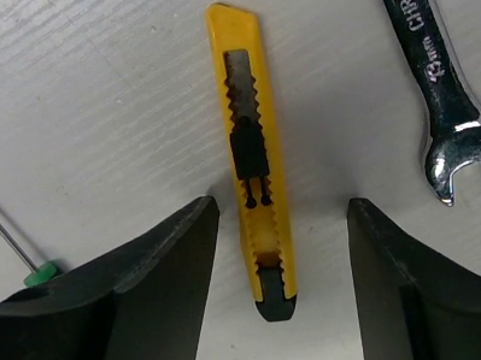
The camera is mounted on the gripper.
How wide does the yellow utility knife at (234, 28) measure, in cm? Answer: A gripper closing on the yellow utility knife at (234, 28) needs an opening of about 1.4 centimeters.
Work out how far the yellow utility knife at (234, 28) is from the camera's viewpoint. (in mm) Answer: The camera is separated from the yellow utility knife at (234, 28) by 122 millimeters.
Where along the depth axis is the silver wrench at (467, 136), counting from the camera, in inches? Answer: Looking through the camera, the silver wrench at (467, 136) is about 5.3 inches away.
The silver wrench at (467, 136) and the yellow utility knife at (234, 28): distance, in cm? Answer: The actual distance between the silver wrench at (467, 136) and the yellow utility knife at (234, 28) is close to 7.2 centimeters.
